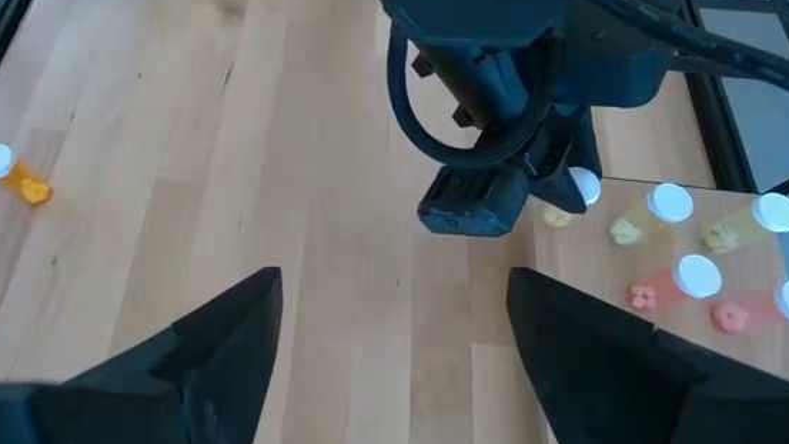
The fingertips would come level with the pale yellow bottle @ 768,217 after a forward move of 19.2 cm.
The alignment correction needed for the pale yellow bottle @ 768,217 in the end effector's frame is 27.1 cm right and 5.5 cm down.
